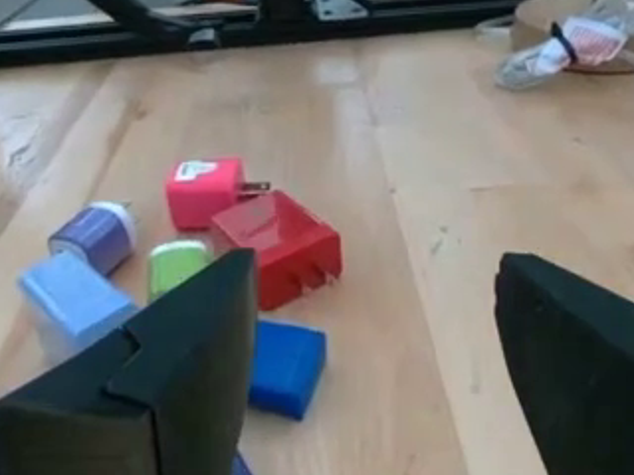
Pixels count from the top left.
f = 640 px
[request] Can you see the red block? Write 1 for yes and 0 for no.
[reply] 1
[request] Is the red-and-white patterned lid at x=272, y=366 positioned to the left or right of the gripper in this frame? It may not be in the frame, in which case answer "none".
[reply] none
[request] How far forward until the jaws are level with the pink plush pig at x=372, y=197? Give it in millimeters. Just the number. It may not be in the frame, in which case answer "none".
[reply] none
